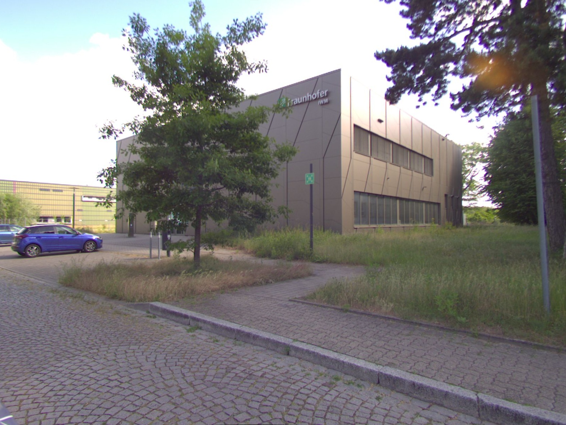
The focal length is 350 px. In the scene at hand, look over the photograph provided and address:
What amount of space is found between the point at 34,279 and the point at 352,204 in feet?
54.2

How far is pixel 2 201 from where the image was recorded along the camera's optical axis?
5949cm

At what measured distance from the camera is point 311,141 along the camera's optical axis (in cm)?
2196

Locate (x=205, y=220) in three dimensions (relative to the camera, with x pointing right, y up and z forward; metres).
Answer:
(-2.49, -0.25, 11.15)

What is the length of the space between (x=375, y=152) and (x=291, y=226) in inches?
363

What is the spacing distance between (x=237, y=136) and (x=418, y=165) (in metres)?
26.5

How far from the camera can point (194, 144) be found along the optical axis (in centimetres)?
854

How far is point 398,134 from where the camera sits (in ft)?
92.7

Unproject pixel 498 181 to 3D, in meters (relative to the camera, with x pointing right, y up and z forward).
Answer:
(27.57, 3.93, 47.62)

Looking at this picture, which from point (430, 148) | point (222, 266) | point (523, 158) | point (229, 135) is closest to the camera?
point (229, 135)

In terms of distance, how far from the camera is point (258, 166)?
29.9 ft

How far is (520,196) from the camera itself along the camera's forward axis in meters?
42.9

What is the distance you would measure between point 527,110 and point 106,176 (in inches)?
383

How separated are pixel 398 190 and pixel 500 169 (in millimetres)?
24305

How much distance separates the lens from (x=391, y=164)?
87.9ft

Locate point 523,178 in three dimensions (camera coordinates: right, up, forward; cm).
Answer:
(2739, 379, 4254)

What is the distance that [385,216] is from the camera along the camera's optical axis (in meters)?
58.9

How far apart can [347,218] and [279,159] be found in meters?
12.0

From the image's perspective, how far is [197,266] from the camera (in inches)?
376

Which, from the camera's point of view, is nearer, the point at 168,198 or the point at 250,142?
the point at 168,198

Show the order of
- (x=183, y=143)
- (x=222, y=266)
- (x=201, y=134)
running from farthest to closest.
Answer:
(x=222, y=266) → (x=201, y=134) → (x=183, y=143)

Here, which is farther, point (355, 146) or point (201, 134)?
point (355, 146)

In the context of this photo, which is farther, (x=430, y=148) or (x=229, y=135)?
(x=430, y=148)
